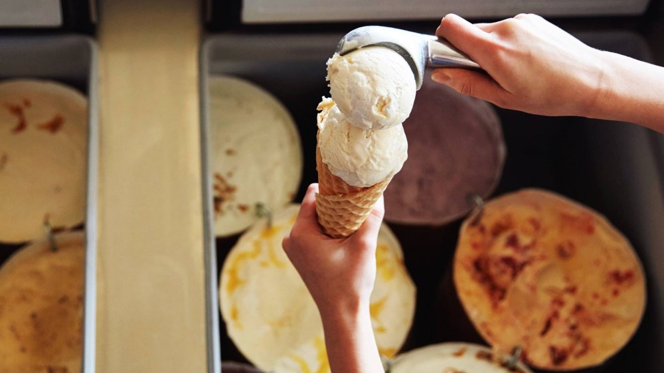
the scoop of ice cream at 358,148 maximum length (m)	0.068
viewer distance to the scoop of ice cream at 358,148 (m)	0.691
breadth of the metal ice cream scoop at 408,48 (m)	0.042
